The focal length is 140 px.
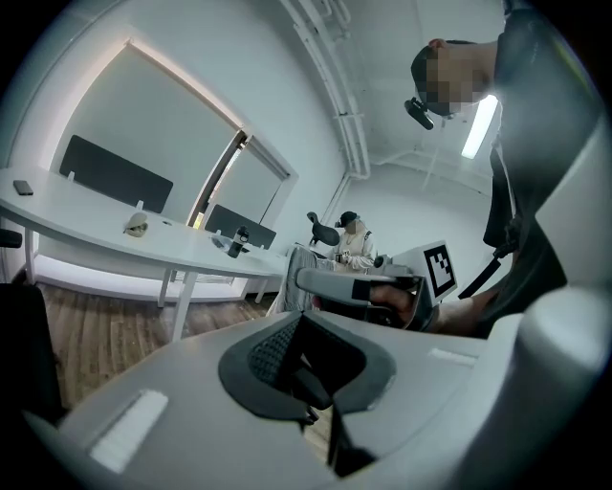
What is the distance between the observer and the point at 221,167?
1.163m

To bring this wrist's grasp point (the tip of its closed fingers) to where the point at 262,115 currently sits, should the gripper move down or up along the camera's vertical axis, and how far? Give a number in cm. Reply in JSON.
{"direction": "up", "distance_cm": 120.6}

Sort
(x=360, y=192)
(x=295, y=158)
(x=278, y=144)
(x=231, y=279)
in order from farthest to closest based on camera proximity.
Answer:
(x=360, y=192)
(x=231, y=279)
(x=295, y=158)
(x=278, y=144)

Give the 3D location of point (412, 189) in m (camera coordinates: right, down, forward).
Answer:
(2.104, -1.028, 2.253)

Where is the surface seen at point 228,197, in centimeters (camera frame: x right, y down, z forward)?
(-73.0, -44.8, 129.7)

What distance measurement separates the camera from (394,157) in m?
2.125

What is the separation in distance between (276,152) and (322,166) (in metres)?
0.892

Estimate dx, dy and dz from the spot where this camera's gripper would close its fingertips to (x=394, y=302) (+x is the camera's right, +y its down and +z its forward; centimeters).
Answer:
(8.8, 0.9, 1.9)

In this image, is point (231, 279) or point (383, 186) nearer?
point (231, 279)

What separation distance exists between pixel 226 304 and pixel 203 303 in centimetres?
27.6

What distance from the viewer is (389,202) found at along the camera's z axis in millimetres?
2394

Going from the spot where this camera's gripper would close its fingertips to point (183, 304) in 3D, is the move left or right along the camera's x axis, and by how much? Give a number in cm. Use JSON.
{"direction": "left", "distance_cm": 61.8}

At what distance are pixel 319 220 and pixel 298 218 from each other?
0.654 meters

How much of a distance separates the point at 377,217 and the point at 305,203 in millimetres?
1392

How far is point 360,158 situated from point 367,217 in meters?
1.104

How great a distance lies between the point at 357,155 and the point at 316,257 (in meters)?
2.200

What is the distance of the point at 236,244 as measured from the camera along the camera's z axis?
0.869 metres

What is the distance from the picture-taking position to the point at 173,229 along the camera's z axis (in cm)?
70.8

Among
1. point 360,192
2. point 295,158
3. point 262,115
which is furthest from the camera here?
point 360,192

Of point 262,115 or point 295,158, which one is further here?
point 295,158

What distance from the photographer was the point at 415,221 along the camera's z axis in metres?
2.139

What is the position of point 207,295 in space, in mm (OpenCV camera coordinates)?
(-1034, 577, 1370)

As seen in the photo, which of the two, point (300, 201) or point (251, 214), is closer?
point (251, 214)

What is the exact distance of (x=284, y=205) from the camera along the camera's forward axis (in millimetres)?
1709

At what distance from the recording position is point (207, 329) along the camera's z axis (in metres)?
1.015

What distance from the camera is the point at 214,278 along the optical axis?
5.448 feet

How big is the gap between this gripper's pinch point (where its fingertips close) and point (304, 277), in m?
0.043
